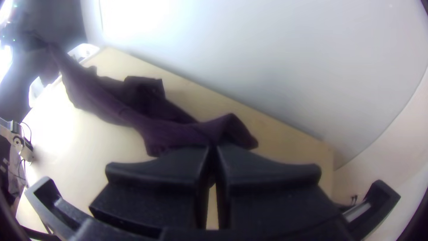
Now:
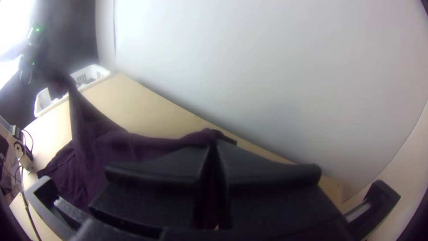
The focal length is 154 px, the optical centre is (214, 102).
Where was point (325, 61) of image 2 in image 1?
[312, 24]
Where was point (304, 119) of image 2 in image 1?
[292, 80]
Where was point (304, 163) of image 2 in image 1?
[295, 125]
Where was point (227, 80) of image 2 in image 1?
[214, 42]
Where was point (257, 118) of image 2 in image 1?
[245, 80]
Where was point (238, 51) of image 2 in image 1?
[224, 14]
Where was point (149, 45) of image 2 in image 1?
[135, 16]
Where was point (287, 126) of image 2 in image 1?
[275, 88]
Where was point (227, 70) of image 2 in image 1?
[214, 33]
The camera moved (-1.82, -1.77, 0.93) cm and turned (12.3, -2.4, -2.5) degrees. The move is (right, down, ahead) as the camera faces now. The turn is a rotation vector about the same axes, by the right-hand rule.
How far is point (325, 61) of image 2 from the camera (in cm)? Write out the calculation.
Same point in image 1: (312, 24)
Lens distortion: too large to triangulate
Estimated depth ≈ 35.0 cm
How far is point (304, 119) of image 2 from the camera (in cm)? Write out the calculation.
Same point in image 1: (292, 80)
Lens distortion: too large to triangulate
Estimated depth ≈ 45.8 cm
